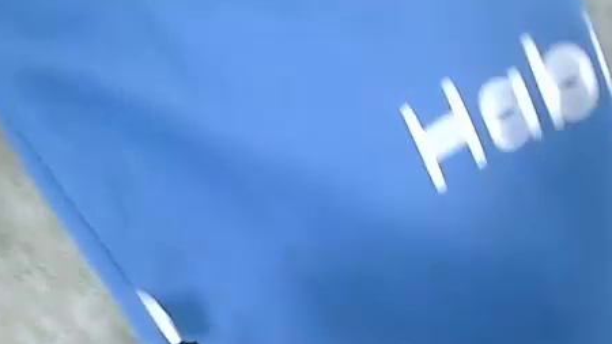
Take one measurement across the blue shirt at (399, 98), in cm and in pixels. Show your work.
Real span ≈ 16.0 cm
Edges: (68, 229), (590, 23)
Span in pixels = √((590 - 68)² + (229 - 23)²) = 561 px
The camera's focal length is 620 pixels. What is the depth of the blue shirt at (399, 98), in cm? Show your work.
Distance from the camera = focal length · real span / span in pixels = 620 · 16.0 / 561 = 17.7 cm
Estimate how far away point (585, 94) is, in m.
0.178
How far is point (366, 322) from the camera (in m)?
0.197
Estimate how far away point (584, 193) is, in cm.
18.6
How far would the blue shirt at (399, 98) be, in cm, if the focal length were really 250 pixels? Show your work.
Distance from the camera = focal length · real span / span in pixels = 250 · 16.0 / 561 = 7.1 cm
